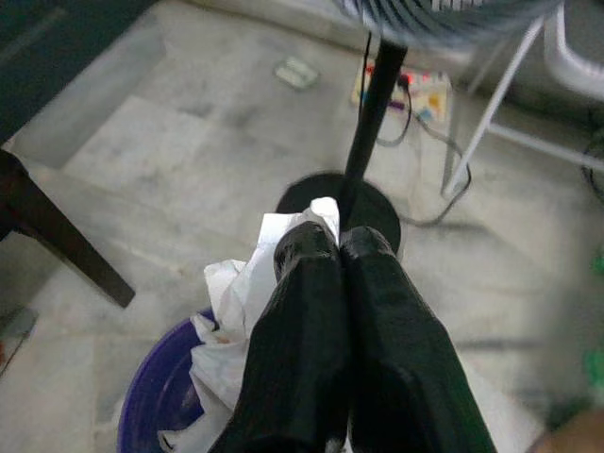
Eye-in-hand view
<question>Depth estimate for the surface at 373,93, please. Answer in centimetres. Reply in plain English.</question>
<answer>The depth is 53.3 cm.</answer>
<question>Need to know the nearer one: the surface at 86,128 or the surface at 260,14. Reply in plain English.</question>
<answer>That would be the surface at 86,128.</answer>
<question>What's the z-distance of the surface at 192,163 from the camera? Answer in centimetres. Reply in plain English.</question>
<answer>Approximately 91.0 cm.</answer>
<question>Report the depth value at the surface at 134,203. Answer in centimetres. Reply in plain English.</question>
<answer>Roughly 85.6 cm from the viewpoint.</answer>
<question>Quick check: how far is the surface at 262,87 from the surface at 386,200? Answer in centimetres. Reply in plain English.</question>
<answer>Estimated: 46.1 cm.</answer>
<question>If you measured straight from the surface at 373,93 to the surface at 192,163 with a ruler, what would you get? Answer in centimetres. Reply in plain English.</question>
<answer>Around 52.0 cm, point to point.</answer>
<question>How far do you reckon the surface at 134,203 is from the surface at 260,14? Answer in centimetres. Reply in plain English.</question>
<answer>That's roughly 68.7 cm.</answer>
